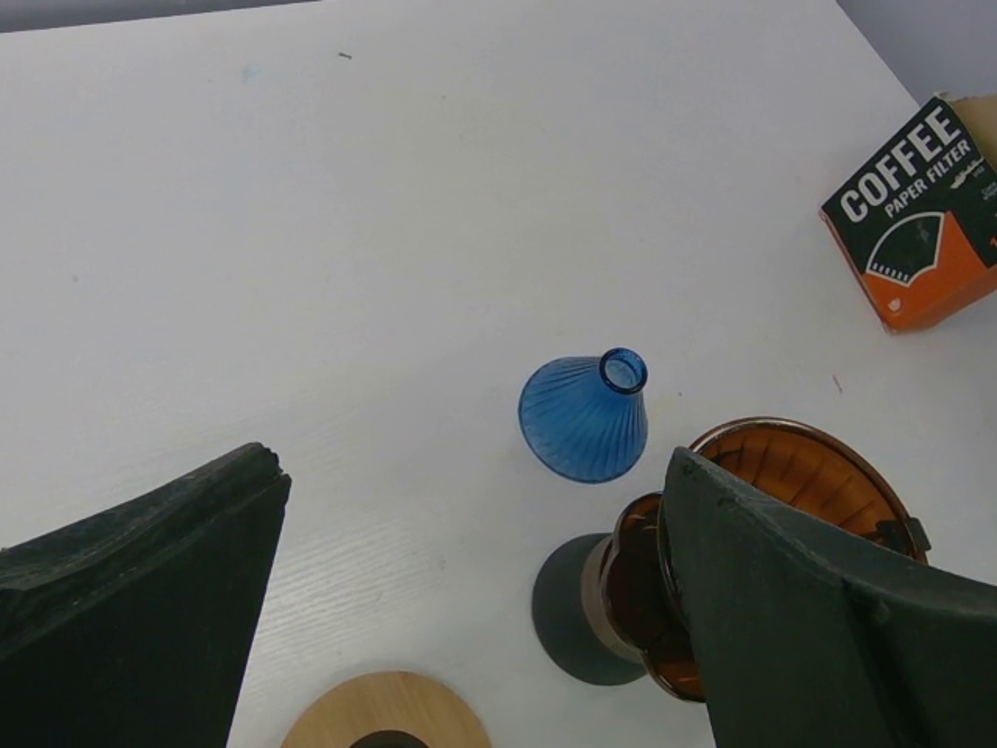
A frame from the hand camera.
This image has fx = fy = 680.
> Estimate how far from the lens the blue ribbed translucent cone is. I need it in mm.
426 millimeters.
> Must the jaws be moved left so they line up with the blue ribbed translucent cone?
Nope.
